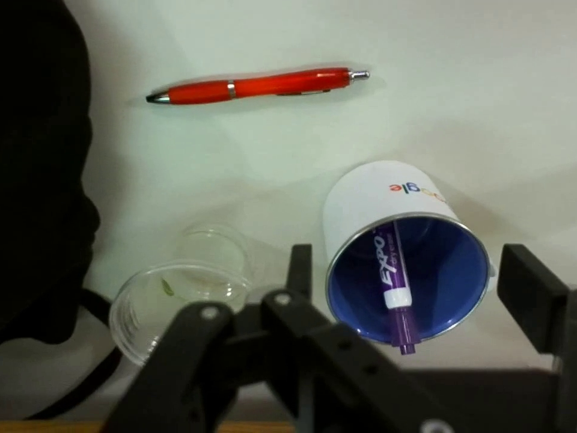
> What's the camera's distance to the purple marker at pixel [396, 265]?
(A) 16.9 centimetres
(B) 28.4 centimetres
B
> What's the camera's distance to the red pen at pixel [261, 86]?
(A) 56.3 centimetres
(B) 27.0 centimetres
B
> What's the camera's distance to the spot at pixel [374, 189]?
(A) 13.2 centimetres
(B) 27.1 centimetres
B
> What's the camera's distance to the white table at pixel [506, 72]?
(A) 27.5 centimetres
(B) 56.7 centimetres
A
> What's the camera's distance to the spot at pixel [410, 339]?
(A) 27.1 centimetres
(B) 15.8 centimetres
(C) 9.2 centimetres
A
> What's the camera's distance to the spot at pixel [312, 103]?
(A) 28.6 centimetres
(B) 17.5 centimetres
A
